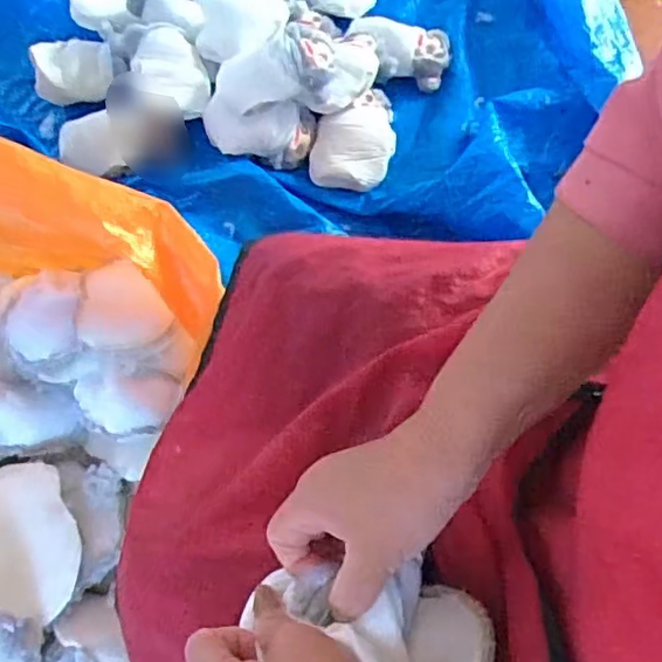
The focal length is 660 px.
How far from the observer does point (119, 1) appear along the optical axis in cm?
103.5

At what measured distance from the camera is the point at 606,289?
31.0 cm

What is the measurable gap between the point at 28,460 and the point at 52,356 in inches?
4.43

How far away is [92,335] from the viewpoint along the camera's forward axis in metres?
0.68

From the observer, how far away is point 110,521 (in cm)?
63.7

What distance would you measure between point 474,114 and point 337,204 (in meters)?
0.27

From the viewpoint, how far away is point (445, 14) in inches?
44.82

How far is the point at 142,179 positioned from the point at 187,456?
0.64 meters

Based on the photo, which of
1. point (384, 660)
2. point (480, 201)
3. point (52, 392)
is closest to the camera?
point (384, 660)

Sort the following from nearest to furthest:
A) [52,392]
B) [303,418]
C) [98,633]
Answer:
[303,418] → [98,633] → [52,392]

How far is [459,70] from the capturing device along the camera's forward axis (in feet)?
3.47

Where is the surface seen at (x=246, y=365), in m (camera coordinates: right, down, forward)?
(-0.065, 0.026, 0.502)

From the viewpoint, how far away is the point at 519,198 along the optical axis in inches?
34.16

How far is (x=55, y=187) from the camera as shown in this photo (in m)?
0.58

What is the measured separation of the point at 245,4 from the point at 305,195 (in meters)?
0.35

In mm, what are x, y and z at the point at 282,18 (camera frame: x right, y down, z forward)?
(-78, -503, 1056)

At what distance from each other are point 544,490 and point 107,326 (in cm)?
49.6

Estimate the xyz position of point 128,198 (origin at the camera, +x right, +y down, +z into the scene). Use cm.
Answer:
(-18.8, -12.3, 60.8)

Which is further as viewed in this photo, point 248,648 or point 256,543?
point 256,543

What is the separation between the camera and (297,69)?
0.93 metres

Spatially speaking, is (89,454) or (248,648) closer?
(248,648)

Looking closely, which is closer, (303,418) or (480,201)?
(303,418)

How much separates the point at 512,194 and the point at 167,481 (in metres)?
0.61
